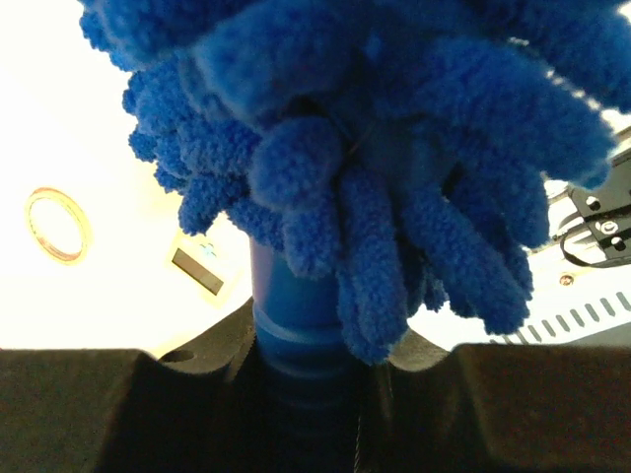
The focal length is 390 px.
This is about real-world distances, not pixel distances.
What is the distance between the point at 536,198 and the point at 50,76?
1.510 ft

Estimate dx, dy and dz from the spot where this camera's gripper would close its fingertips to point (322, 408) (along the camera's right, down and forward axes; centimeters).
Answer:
(0.3, 2.2, -6.0)

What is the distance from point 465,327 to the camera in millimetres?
336

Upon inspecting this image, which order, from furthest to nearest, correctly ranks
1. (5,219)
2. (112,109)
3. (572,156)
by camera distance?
(5,219) > (112,109) > (572,156)

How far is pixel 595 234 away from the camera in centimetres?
27.0

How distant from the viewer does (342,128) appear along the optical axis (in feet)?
0.197

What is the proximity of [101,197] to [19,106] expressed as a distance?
0.126 metres

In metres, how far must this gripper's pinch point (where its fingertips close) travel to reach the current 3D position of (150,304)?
0.370

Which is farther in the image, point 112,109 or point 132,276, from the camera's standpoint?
point 132,276

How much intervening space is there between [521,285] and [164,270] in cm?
41.5

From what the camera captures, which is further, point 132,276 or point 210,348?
point 132,276

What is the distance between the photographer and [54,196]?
43.6cm

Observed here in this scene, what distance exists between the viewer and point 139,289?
1.488 feet

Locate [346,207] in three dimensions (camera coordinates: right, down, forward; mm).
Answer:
(5, -5, 63)

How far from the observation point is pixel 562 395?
0.105 ft

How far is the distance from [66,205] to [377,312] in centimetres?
47.6

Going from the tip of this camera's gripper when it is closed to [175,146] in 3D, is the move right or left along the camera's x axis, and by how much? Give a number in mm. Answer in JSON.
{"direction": "left", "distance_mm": 23}

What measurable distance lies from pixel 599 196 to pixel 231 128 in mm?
286

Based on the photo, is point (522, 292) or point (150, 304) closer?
point (522, 292)

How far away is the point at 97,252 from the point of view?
1.488 ft

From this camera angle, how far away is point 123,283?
1.505 ft

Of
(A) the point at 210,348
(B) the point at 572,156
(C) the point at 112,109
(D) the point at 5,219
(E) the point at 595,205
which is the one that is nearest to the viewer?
(B) the point at 572,156

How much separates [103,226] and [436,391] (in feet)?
1.526

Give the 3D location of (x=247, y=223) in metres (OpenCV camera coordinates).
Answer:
(-0.012, -0.002, 0.070)

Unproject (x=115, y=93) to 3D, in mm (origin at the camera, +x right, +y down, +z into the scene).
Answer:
(-188, -135, 362)

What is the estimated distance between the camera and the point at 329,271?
2.44 inches

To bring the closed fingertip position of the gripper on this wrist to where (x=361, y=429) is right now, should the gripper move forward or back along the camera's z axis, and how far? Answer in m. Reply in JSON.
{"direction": "back", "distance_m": 0.056}
